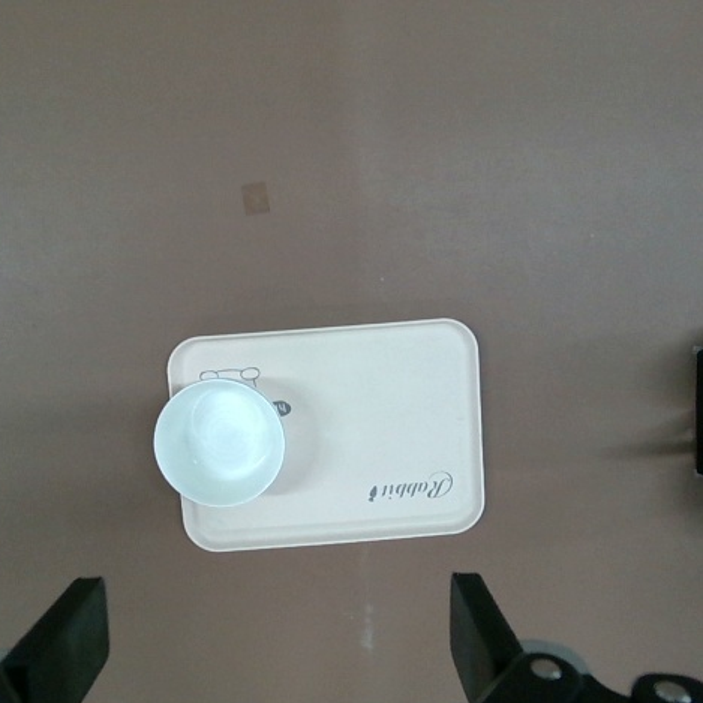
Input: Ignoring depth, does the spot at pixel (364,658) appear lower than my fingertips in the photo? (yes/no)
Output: yes
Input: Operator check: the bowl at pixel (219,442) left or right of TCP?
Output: left
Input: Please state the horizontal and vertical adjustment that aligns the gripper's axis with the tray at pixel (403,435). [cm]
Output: right 9.6, down 4.4
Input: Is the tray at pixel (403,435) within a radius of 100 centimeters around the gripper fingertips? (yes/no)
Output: yes
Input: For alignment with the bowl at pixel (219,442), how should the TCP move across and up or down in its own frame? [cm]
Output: left 8.7, down 4.8
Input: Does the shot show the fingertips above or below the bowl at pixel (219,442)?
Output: below
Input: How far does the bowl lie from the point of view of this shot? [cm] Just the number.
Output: 57.0
